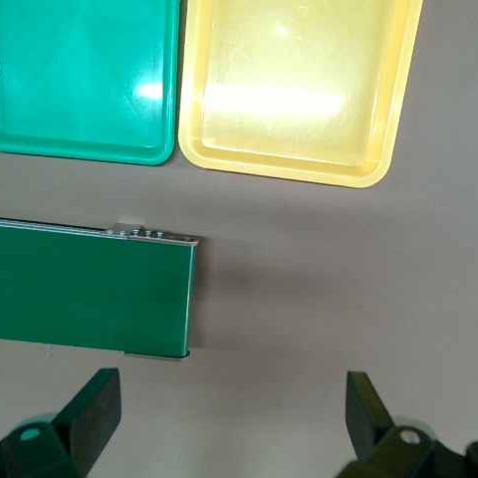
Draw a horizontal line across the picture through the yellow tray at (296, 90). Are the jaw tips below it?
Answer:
yes
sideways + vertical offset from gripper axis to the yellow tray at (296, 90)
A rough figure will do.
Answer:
right by 57 millimeters, up by 210 millimeters
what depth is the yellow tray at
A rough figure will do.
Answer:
483 millimeters
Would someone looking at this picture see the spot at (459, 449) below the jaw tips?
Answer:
yes
